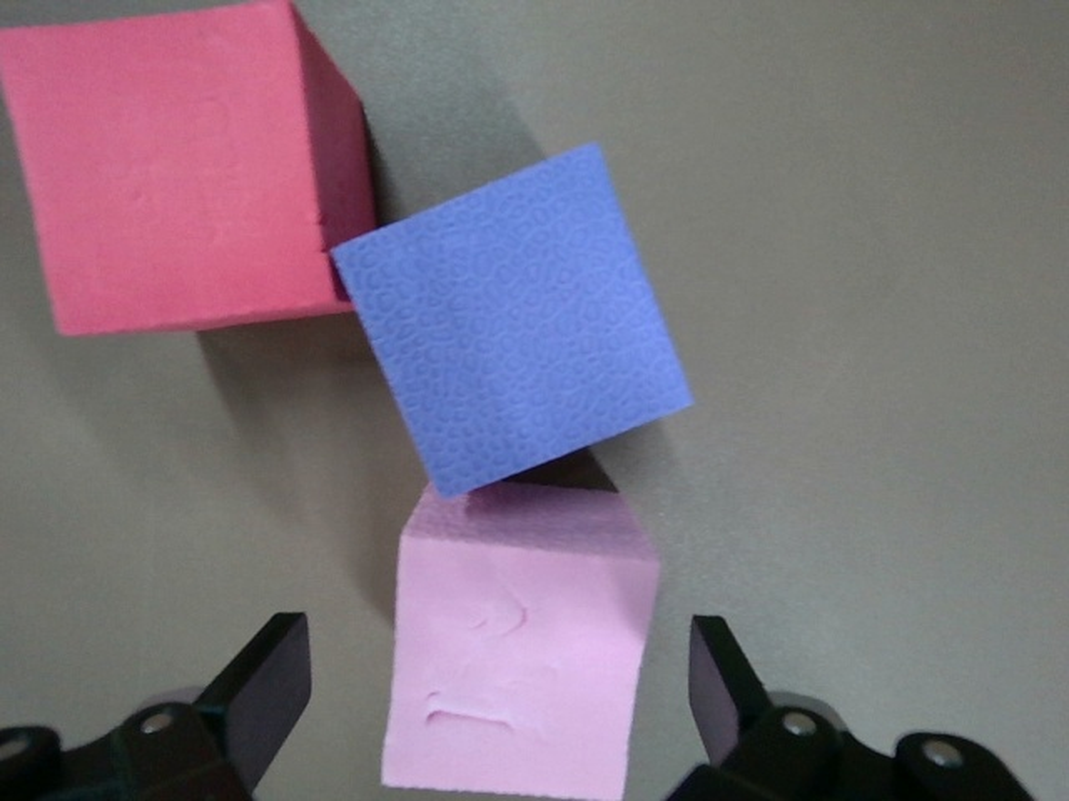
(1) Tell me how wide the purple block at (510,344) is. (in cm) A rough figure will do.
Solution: 6
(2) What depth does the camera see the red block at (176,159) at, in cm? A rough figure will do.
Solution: 13
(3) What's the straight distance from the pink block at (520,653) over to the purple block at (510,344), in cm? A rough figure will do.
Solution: 7
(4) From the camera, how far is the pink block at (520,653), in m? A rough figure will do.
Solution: 0.15
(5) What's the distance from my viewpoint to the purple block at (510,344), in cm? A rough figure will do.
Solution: 14
